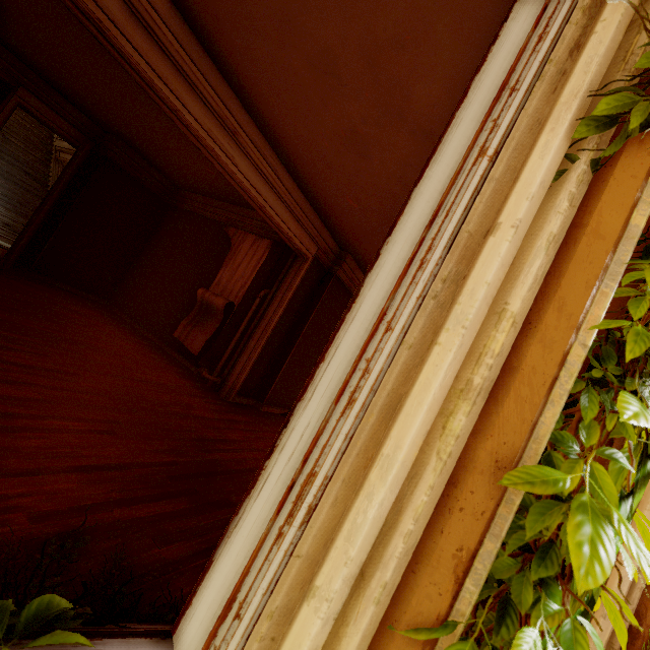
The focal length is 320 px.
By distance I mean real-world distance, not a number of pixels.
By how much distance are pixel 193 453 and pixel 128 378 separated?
1851 mm

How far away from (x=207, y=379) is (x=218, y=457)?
3291 millimetres

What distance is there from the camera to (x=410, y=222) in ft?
3.42

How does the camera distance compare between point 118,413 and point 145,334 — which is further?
point 145,334

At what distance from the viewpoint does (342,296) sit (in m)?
7.78

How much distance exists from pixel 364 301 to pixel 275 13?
3.08 metres

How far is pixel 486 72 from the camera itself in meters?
1.13

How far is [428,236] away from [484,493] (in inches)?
27.0

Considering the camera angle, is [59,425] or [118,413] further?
[118,413]

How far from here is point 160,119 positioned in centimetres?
570

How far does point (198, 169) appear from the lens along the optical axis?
7.02m

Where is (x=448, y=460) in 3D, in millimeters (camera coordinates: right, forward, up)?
(307, 810, -338)

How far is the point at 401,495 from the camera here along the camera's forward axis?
0.83 metres

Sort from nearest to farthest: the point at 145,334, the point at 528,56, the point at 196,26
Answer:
the point at 528,56
the point at 196,26
the point at 145,334

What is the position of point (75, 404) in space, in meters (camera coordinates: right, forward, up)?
(-2.40, 3.13, -0.77)

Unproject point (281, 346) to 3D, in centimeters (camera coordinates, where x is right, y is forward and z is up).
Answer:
(-92, 693, -47)

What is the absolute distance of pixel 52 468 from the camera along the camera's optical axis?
2.19 m

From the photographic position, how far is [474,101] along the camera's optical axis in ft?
3.60

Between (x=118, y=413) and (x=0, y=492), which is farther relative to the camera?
(x=118, y=413)

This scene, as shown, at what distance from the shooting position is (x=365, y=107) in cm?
315

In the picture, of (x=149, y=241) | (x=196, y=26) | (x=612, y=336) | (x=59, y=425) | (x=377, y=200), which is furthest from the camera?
(x=149, y=241)

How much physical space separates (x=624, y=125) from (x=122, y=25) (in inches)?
159

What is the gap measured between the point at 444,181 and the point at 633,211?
492 millimetres
